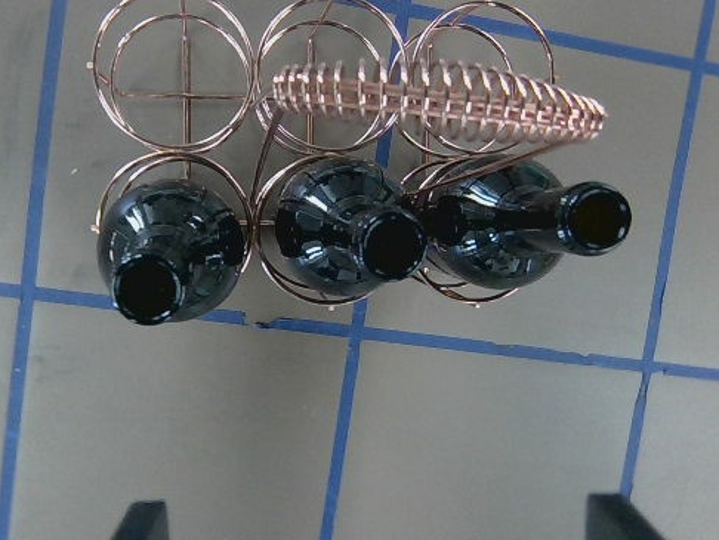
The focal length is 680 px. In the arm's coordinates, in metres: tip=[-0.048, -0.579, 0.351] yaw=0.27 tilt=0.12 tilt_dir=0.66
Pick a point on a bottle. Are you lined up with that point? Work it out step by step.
Bottle: at (148, 227)
Going straight down, the gripper lands at: (286, 318)
Error right in the picture ~ -0.072 m
Error up in the picture ~ 0.069 m
Picture right, in the arm's axes = (cos(yaw), sin(yaw)) = (cos(0.27), sin(0.27)) = (0.964, 0.267)
Picture up, in the arm's axes = (-sin(yaw), cos(yaw)) = (-0.267, 0.964)
Move = error right * picture right + error up * picture up = -0.072 * (0.964, 0.267) + 0.069 * (-0.267, 0.964) = (-0.088, 0.047) m
Goal = tip + move = (-0.048, -0.579) + (-0.088, 0.047) = (-0.136, -0.532) m
Distance to move = sqrt((-0.088)**2 + 0.047**2) = 0.100 m
Lined up (within 0.02 m)? 0.100 >= 0.02, so no
